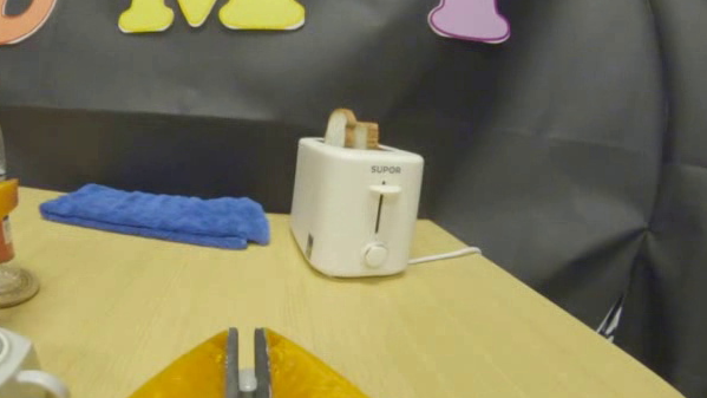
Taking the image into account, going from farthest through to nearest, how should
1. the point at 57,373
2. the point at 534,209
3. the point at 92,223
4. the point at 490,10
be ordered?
the point at 534,209 → the point at 490,10 → the point at 92,223 → the point at 57,373

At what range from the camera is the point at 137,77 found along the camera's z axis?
59.9 centimetres

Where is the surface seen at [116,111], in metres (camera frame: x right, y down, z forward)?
(-0.428, -0.189, 0.606)

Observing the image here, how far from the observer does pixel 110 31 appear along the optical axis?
572 millimetres

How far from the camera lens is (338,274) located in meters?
0.461

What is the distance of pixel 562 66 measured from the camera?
62.3 centimetres

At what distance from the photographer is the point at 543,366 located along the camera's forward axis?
0.951ft

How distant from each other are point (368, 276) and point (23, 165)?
0.743 m

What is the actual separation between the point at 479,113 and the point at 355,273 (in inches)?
15.69

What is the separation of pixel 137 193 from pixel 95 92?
0.242 m

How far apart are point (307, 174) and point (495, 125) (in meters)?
0.362

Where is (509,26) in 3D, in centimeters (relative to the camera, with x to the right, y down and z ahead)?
(30.7, -33.7, 60.6)

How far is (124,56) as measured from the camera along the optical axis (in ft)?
1.927

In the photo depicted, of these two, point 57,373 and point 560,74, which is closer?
point 57,373

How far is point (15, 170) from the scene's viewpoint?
600mm

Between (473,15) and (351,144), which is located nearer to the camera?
(351,144)

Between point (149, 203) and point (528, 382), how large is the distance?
622 millimetres

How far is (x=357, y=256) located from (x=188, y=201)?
1.195ft

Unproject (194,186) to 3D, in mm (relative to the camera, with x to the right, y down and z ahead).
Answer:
(-293, -29, 680)

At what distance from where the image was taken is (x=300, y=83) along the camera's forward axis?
0.631 m

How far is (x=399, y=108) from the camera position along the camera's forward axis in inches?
25.73

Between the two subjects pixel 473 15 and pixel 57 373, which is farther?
pixel 473 15

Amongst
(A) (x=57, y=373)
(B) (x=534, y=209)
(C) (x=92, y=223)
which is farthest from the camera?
(B) (x=534, y=209)
